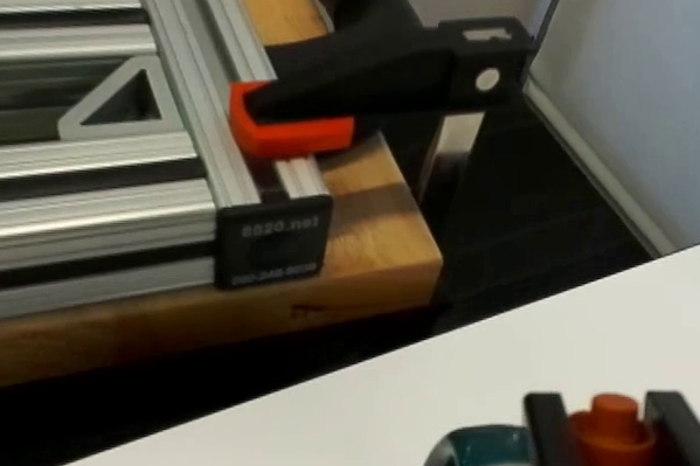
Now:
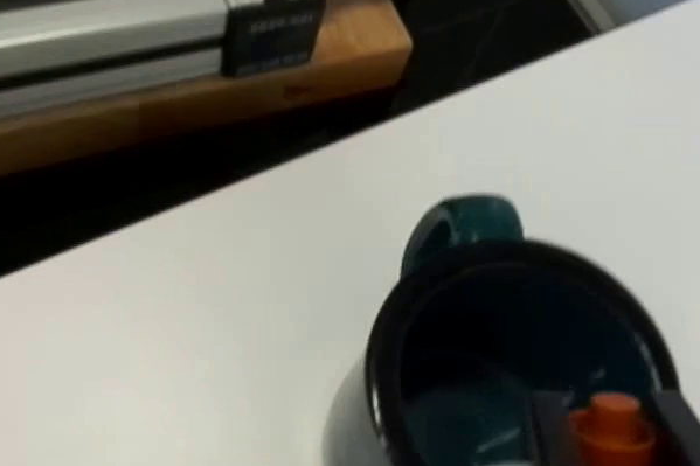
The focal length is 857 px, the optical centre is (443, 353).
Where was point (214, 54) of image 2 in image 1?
[206, 262]
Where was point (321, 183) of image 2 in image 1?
[327, 409]
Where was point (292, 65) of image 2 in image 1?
[298, 278]
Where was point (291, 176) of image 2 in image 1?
[291, 401]
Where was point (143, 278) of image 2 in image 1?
out of view
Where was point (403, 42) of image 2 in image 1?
[432, 256]
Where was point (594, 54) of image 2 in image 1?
[655, 275]
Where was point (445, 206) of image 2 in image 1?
[456, 432]
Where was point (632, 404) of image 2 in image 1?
on the gripper
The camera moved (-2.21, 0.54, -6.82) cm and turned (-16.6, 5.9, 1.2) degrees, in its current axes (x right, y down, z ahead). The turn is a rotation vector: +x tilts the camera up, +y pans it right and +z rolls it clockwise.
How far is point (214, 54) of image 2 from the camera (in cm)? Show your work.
Match in image 1: (206, 262)
Lens distortion: small
Corrected for the turn = (206, 262) rotated by (16.6, -5.9, -1.2) degrees = (79, -7)
Disparity in x = 79 - 214 = -135 px
Pixels from centre = 79 - 443 = -364 px
Depth = (focal length * move right - pixels from centre * move ahead) / disparity = (857 * (-2.21) - (-364) * (-6.82)) / (-135) = (-1893.97 - 2482.48) / (-135) = -4376.45 / (-135) = 32.4 cm
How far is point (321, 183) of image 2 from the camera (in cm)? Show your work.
Match in image 1: (327, 409)
Lens distortion: small
Corrected for the turn = (327, 409) rotated by (16.6, -5.9, -1.2) degrees = (230, 159)
Disparity in x = 230 - 321 = -91 px
Pixels from centre = 230 - 443 = -213 px
Depth = (focal length * move right - pixels from centre * move ahead) / disparity = (857 * (-2.21) - (-213) * (-6.82)) / (-91) = (-1893.97 - 1452.66) / (-91) = -3346.63 / (-91) = 36.8 cm
